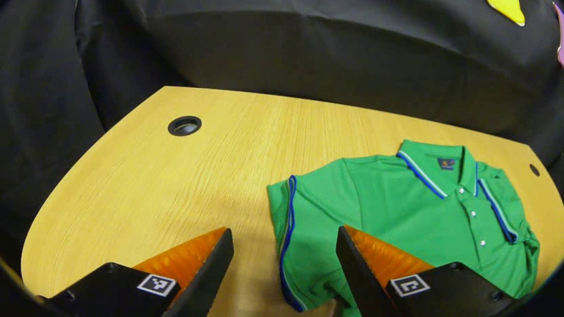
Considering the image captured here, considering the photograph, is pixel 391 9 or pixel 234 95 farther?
pixel 234 95

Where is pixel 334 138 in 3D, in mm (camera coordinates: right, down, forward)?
(72, -31, 292)

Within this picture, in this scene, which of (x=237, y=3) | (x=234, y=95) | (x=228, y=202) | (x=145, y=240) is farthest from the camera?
(x=234, y=95)

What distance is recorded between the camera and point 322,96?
0.384m

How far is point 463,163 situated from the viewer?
0.867 ft

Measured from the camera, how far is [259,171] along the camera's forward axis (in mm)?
232

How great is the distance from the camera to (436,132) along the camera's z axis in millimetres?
333

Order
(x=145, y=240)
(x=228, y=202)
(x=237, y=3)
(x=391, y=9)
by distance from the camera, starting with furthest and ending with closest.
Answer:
1. (x=237, y=3)
2. (x=391, y=9)
3. (x=228, y=202)
4. (x=145, y=240)

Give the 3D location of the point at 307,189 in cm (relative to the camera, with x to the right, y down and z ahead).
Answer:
(2.6, 3.8, 22.7)

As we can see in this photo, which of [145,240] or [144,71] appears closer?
[145,240]

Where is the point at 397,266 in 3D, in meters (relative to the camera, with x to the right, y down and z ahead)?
(0.058, 0.064, 0.088)

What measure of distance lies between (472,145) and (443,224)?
24.9 cm

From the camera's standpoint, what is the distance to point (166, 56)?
1.139 feet

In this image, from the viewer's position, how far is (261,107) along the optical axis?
34.3cm

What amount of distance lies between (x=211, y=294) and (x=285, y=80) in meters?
0.372

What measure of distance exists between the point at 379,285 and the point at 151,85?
53.1cm

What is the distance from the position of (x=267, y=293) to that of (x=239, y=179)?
128 mm

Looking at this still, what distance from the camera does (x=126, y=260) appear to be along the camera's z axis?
130 millimetres

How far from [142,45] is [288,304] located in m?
0.525

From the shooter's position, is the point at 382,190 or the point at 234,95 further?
the point at 234,95

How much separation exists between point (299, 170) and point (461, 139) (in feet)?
1.134

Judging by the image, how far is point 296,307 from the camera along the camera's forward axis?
0.131 metres

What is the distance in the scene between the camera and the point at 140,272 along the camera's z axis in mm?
71
